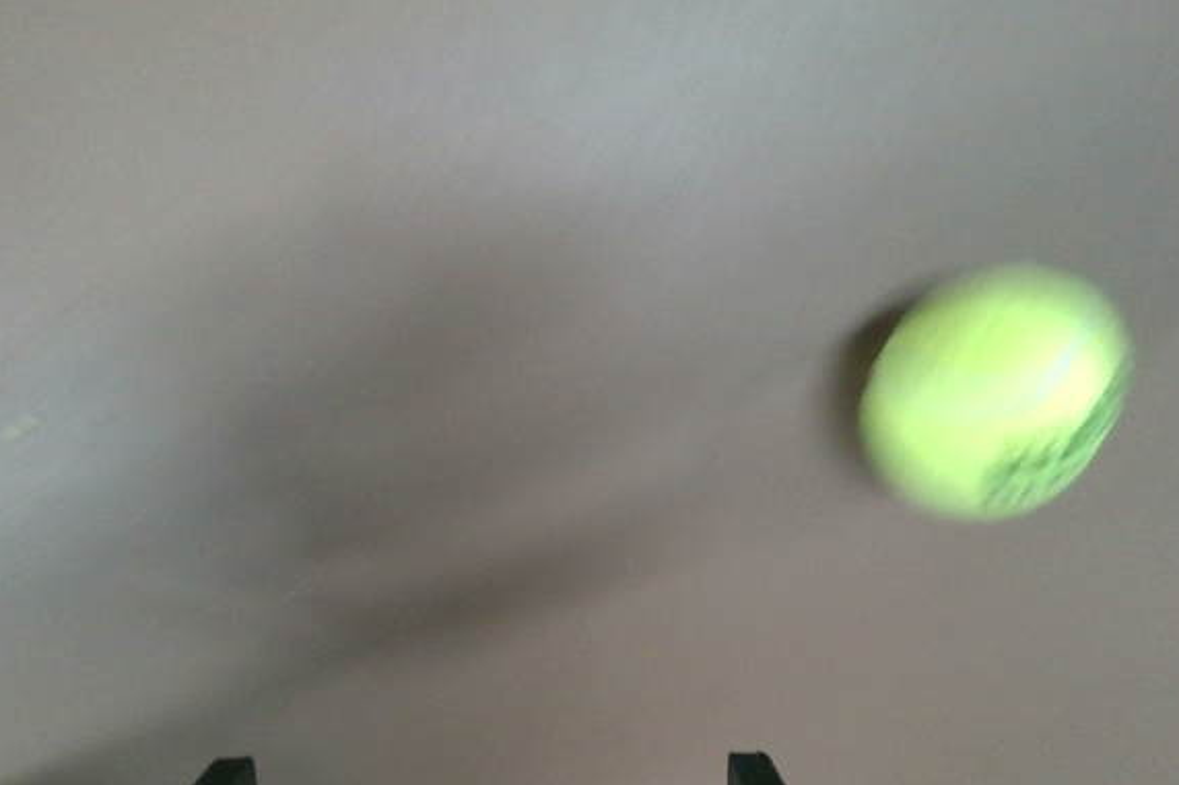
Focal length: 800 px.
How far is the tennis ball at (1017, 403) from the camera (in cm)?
23.0
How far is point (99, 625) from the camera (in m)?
0.30
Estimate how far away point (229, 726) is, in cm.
32.0
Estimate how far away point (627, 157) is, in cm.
25.1
